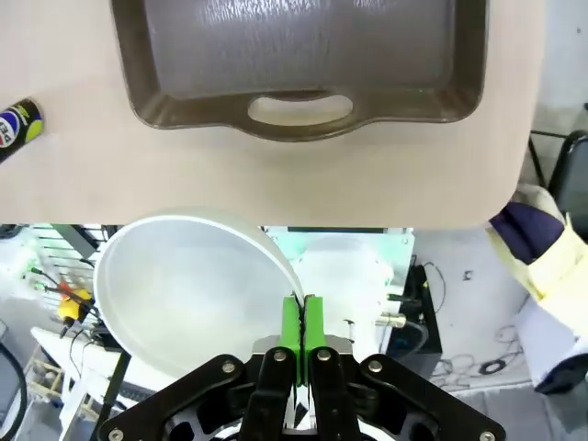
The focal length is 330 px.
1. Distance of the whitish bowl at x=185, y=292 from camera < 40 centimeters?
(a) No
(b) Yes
b
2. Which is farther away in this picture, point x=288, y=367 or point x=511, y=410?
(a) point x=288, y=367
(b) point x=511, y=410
b
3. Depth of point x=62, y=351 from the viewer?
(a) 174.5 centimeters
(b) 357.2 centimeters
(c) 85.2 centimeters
c
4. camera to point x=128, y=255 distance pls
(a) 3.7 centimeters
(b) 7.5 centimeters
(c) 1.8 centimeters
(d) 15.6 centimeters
d
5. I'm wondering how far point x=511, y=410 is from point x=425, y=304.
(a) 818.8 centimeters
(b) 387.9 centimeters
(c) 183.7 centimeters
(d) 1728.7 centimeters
c
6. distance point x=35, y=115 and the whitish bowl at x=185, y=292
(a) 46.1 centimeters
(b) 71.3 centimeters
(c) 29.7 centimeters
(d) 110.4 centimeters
c
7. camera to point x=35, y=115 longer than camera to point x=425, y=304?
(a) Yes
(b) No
b
